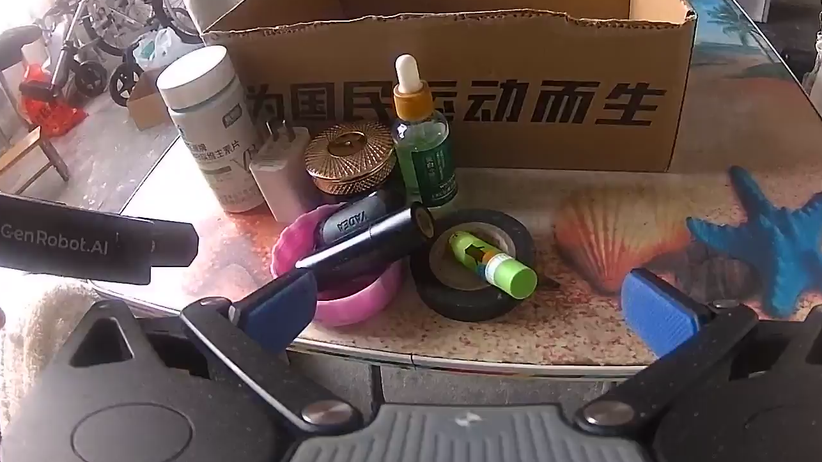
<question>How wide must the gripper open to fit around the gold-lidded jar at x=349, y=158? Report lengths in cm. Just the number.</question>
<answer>5.7</answer>
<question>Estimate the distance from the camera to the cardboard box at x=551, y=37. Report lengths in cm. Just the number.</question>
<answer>25.4</answer>
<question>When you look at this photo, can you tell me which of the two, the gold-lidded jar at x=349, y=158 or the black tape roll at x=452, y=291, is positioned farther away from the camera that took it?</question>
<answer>gold-lidded jar</answer>
